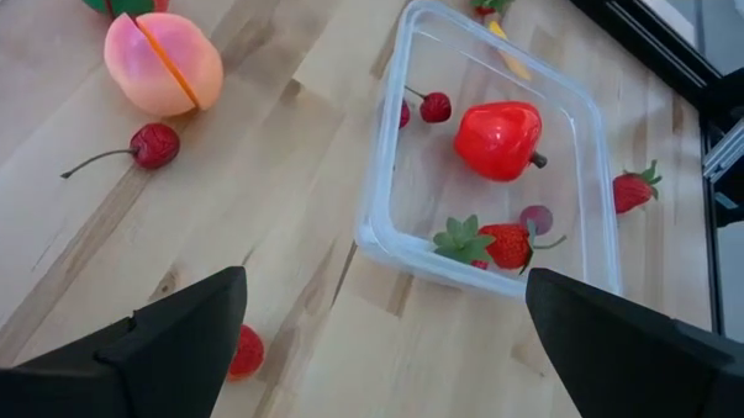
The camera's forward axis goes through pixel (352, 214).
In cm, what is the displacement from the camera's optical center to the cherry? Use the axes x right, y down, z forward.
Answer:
(5.9, -7.8, 28.7)
